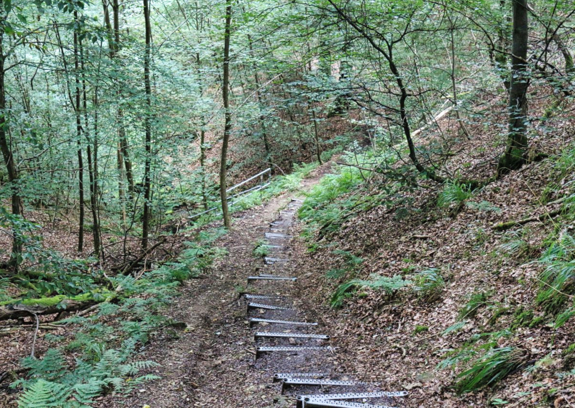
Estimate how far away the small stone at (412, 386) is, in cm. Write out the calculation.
Edges: (403, 388), (422, 383)
True span ≈ 20.5 cm
Span in pixels = √((422 - 403)² + (388 - 383)²) = 20 px
Focal length ≈ 390 px
Depth = focal length × true span / span in pixels = 390 × 20.5 / 20 = 399.8 cm
